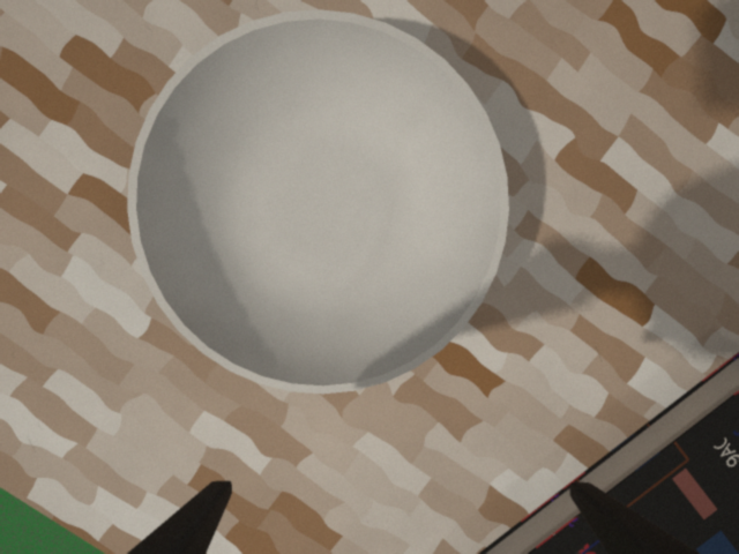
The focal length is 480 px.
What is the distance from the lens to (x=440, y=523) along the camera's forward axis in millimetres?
213

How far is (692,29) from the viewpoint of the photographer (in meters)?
0.196

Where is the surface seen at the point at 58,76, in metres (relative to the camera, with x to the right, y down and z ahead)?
(-0.122, -0.079, 0.189)

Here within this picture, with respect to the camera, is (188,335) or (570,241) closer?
(188,335)

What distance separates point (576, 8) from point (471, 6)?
4.3 centimetres

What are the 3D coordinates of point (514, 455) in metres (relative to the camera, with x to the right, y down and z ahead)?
(0.064, 0.078, 0.211)

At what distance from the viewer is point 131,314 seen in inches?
7.83

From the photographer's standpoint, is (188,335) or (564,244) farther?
(564,244)

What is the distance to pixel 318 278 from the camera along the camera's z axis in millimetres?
196

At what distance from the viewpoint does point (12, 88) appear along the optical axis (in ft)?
0.619

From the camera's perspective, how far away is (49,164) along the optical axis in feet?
0.630

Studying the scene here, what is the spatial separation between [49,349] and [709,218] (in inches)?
11.13

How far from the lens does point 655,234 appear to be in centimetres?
20.3

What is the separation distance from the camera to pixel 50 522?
1004 mm

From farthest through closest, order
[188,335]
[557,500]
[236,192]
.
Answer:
[557,500] → [236,192] → [188,335]

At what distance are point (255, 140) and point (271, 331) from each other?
7.5cm

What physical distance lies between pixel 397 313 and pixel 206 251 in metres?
0.078
